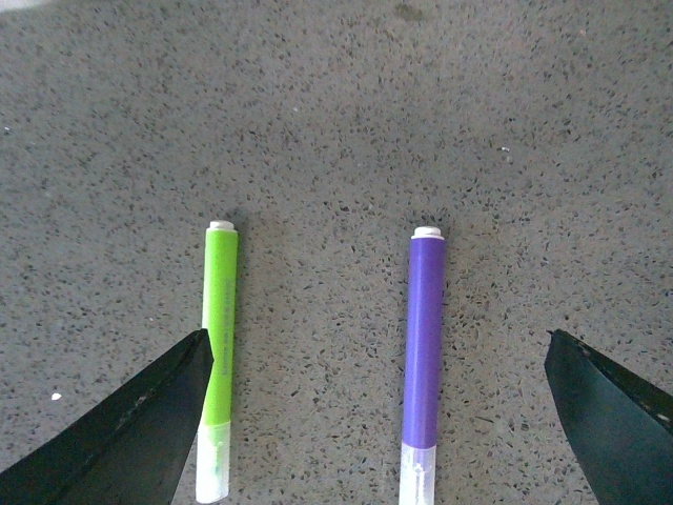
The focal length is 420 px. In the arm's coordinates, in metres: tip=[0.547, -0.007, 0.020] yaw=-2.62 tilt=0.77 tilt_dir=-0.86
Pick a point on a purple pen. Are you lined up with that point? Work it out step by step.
Purple pen: pixel (426, 255)
Where the gripper would land, going straight down: (389, 351)
Gap right in the image ≈ 0.017 m
Gap up in the image ≈ 0.042 m
Image right, in the arm's axes = (cos(yaw), sin(yaw)) = (cos(-2.62), sin(-2.62)) = (-0.867, -0.498)
Image up, in the arm's axes = (-sin(yaw), cos(yaw)) = (0.498, -0.867)
Move = gap right × image right + gap up × image up = 0.017 × (-0.867, -0.498) + 0.042 × (0.498, -0.867) = (0.006, -0.045) m
New position = tip + move = (0.547, -0.007) + (0.006, -0.045) = (0.553, -0.052) m
Length of the move = √(0.006² + (-0.045)²) = 0.045 m
Lined up (within 0.02 m)? 0.045 ≥ 0.02, so no
